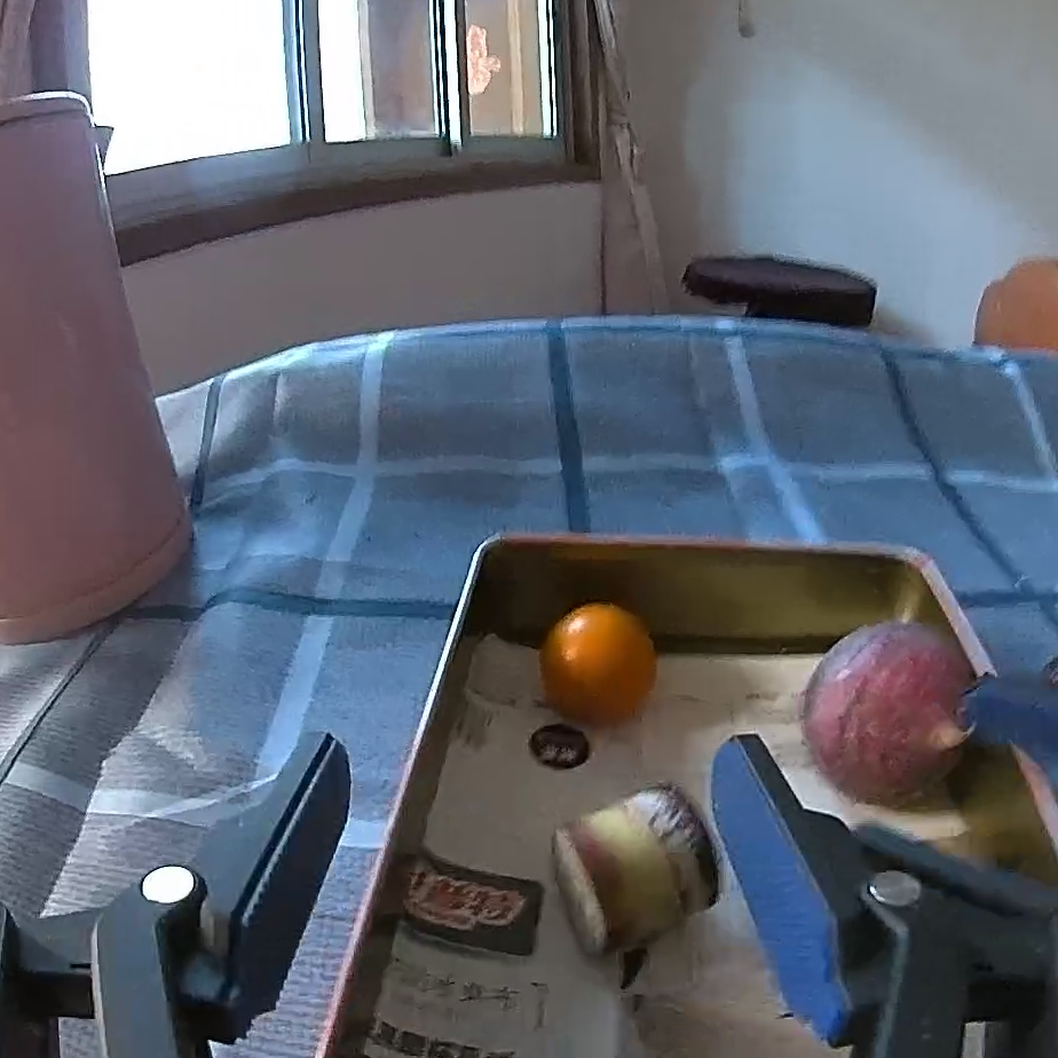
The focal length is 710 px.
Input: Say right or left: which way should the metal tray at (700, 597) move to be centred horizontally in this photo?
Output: Left
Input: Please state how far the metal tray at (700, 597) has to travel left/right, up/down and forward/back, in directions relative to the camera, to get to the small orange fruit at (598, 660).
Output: Left 37 millimeters / down 17 millimeters / back 28 millimeters
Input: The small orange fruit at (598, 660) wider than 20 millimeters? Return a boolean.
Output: True
